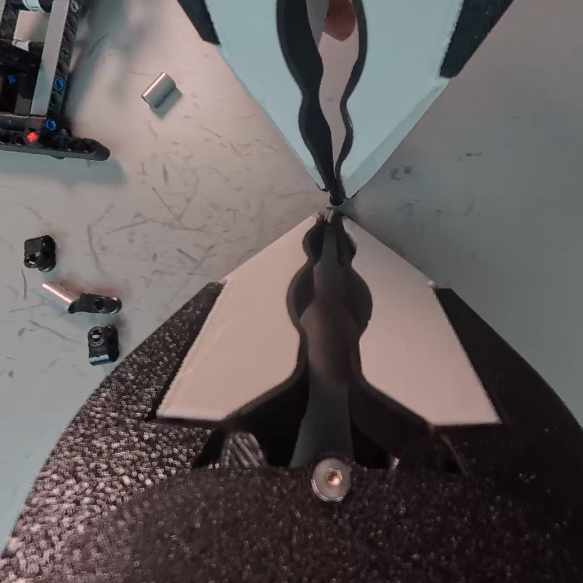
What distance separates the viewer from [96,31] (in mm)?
182

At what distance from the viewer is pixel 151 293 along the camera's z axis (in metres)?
0.160

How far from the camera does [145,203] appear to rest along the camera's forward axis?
0.166 m

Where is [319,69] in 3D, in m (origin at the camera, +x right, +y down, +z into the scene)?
(0.009, -0.067, 0.097)

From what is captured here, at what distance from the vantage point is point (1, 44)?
152 millimetres

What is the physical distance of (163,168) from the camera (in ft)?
0.549

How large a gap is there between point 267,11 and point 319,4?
1.63 inches

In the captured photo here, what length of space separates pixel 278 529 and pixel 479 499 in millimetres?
28

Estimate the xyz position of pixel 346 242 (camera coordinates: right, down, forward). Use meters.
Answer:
(0.019, -0.017, 0.118)

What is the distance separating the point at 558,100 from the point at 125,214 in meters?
0.210

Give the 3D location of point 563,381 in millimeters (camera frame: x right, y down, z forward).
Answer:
(108, 35, 131)

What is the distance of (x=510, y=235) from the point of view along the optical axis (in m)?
0.140

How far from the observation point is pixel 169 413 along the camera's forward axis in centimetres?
7.0

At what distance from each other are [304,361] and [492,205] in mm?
120

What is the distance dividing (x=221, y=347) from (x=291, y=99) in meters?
0.071

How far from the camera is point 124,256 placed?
6.47 inches

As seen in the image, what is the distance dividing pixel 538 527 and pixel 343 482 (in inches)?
1.05

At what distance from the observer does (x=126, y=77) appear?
176 mm
